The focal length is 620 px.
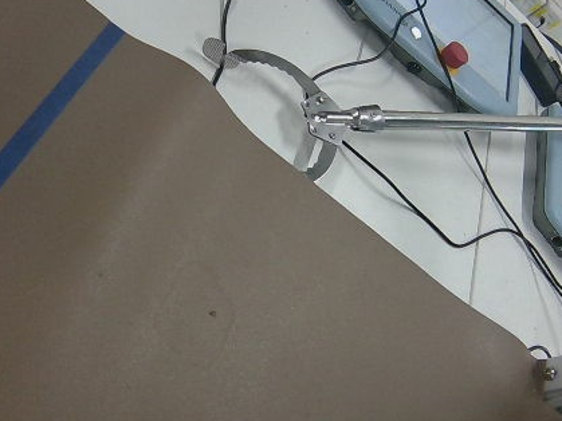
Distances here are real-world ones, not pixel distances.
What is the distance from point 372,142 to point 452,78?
0.15 m

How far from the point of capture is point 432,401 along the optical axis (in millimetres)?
381

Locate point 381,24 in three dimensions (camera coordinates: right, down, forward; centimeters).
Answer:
(10.8, -20.0, 67.4)

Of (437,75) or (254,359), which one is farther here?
(437,75)

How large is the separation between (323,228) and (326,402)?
0.10m

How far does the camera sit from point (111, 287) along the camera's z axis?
282mm

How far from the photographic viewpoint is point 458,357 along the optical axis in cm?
41.0

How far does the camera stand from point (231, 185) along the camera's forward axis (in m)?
0.35

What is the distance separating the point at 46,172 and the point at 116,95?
0.205 feet

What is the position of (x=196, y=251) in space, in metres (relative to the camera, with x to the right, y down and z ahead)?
(-0.043, 0.021, 0.317)

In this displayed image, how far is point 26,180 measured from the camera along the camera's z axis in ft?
0.90

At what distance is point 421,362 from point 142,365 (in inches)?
7.33

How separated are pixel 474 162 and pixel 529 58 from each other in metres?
0.26

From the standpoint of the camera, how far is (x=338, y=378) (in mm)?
343

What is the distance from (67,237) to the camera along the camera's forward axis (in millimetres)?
277

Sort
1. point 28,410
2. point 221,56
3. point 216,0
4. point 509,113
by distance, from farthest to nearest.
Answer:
1. point 509,113
2. point 216,0
3. point 221,56
4. point 28,410

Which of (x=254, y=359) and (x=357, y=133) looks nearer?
(x=254, y=359)

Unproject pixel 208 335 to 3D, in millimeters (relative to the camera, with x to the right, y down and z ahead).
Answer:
(-35, 61, 303)

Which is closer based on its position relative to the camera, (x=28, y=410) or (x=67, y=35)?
(x=28, y=410)

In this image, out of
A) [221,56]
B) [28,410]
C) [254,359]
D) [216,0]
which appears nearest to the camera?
[28,410]

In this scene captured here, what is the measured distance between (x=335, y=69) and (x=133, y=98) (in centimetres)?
33.1

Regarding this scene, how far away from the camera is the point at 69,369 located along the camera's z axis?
256 millimetres

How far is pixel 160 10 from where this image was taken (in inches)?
20.36
